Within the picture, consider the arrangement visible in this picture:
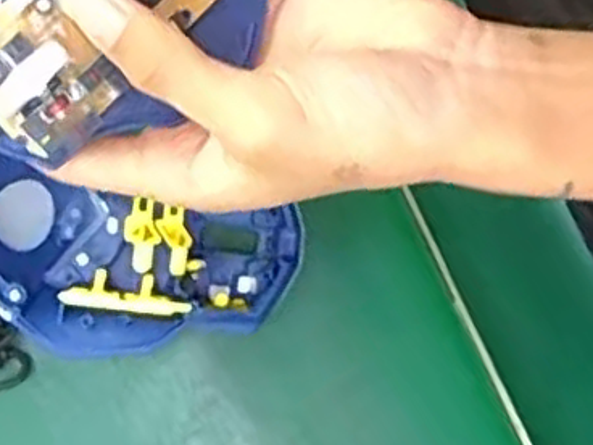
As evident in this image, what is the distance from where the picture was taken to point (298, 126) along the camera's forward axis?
0.269m

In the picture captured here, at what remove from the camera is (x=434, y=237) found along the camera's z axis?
0.383 meters

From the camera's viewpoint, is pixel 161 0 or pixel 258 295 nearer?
pixel 161 0

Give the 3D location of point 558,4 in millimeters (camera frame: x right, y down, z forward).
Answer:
(104, -88, 407)

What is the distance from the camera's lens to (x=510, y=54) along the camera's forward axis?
11.97 inches

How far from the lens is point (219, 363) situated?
36.5 centimetres

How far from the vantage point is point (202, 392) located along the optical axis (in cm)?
36.4

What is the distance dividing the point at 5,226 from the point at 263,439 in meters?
0.121

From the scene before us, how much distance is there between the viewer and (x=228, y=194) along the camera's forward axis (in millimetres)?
296

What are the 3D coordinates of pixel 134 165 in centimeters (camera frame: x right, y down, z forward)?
(-5.0, -1.8, 30.3)

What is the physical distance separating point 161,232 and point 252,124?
0.104m

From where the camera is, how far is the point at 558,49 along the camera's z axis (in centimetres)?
30.9

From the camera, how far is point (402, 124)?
27.8 cm

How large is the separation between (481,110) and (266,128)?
0.065m

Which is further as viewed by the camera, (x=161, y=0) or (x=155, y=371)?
(x=155, y=371)

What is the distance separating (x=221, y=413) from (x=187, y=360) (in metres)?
0.023

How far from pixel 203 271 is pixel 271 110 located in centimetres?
11.1

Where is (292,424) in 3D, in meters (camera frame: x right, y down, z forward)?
(-0.002, 0.073, 0.367)

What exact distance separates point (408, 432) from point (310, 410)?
0.038 m

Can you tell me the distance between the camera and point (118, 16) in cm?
26.9
